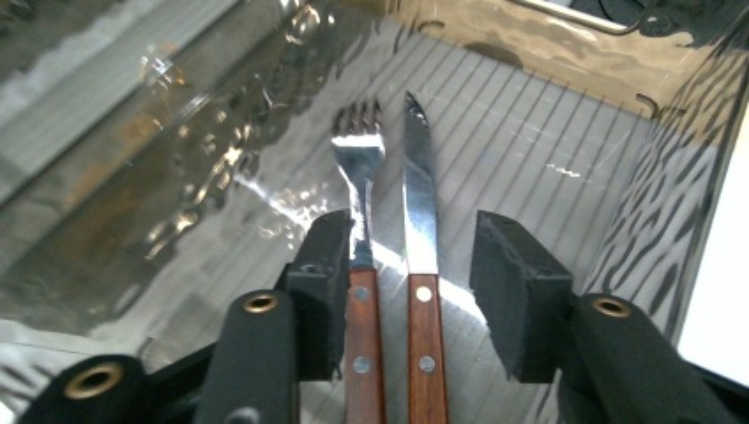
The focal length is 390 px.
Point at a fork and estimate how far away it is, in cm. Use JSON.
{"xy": [357, 136], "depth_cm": 20.1}
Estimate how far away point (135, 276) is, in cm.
17.4
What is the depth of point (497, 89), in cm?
22.1
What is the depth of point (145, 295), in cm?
17.6
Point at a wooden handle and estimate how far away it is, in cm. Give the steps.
Location: (428, 386)
Edges: (408, 350), (441, 348)
Size in pixels = sqrt((441 - 408)^2 + (350 - 348)^2) = 33 px
Real size: about 1.3 cm
Distance from the camera = focal length * real size / size in pixels = 390 * 1.3 / 33 = 15.4 cm
